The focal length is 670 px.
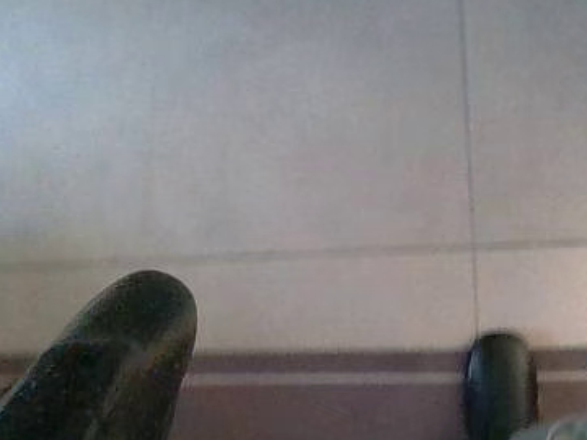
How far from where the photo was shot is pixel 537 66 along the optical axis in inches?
24.77

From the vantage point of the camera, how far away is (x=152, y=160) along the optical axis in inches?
27.48

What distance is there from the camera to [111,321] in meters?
0.085

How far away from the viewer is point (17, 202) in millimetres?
721

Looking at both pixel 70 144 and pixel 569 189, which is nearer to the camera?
pixel 569 189

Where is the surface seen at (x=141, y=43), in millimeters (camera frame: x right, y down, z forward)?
(-151, -176, 700)

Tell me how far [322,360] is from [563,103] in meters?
0.340

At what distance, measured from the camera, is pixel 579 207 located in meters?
0.606

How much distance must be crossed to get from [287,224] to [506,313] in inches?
9.12

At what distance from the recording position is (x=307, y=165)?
660 mm

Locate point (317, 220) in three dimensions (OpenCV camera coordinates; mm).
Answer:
(24, 1, 666)

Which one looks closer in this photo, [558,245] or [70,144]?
[558,245]

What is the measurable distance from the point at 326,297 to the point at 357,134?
0.533ft

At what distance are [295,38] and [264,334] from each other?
0.967ft

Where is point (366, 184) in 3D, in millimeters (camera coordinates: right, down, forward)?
(71, -34, 648)

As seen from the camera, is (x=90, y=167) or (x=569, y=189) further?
(x=90, y=167)

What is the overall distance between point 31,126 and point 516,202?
19.55 inches

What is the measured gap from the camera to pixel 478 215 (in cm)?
62.5

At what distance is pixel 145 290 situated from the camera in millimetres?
97

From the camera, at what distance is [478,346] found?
0.618 m

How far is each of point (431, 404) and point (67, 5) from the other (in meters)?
0.544
